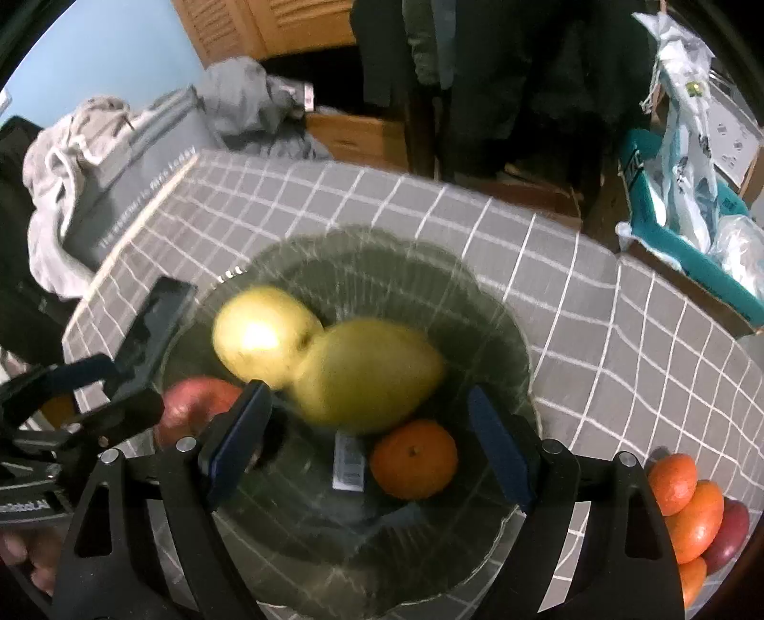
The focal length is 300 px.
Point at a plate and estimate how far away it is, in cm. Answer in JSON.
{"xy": [322, 552], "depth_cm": 14.0}
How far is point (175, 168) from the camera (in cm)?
36.8
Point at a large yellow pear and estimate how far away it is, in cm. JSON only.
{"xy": [364, 373], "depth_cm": 13.5}
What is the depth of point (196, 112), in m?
0.34
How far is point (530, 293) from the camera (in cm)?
18.4
